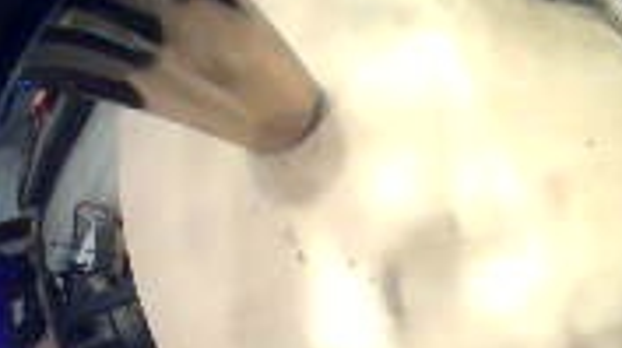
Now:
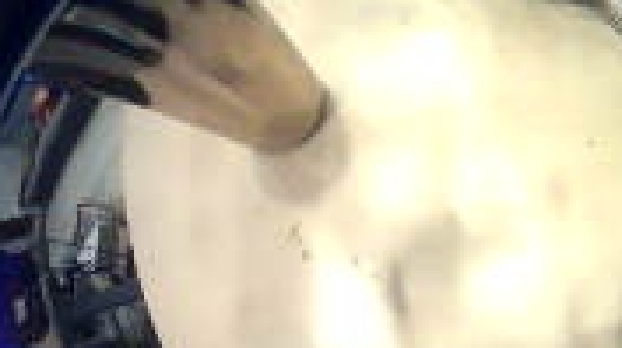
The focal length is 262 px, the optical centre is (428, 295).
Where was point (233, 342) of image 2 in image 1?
[230, 344]
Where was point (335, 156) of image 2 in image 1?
[331, 156]
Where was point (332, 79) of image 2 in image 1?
[327, 79]
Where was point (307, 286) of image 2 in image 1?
[304, 288]
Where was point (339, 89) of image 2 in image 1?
[334, 89]
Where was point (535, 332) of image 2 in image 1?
[534, 333]
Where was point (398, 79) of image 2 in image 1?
[396, 78]
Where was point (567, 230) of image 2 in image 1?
[566, 230]
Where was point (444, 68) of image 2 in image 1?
[442, 67]
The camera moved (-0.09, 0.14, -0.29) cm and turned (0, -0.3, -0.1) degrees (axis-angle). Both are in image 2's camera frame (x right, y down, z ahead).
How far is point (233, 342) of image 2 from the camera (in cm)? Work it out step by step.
Same point in image 1: (230, 344)
Lens distortion: too large to triangulate
Depth by eye ≈ 28.3 cm
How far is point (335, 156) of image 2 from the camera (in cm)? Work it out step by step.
Same point in image 1: (331, 156)
Lens distortion: too large to triangulate
Depth by eye ≈ 23.7 cm
